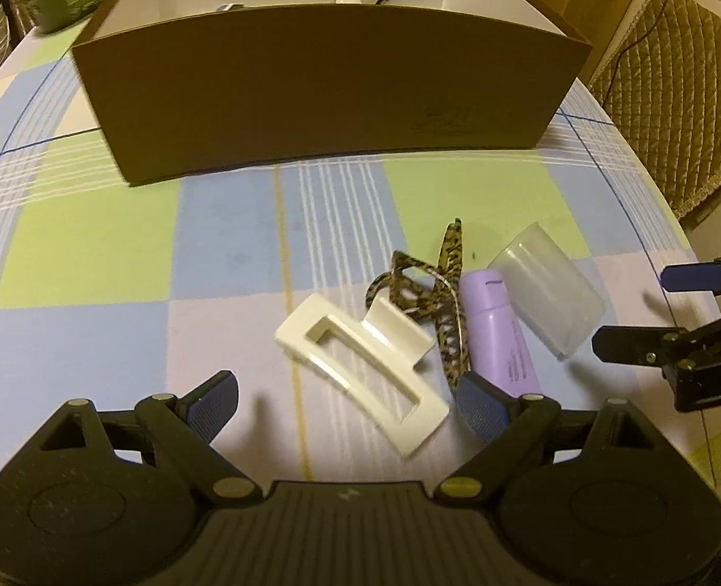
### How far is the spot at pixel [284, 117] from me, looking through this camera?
20.9 centimeters.

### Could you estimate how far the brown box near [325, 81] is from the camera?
19.2 centimeters.

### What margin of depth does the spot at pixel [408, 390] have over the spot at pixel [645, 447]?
11.2 centimeters.

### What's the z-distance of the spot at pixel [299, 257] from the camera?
21.5 centimeters.

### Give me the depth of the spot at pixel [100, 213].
21.0 centimeters.

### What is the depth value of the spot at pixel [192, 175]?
23.1 centimeters.

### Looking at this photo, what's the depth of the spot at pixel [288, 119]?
21.2 centimeters.

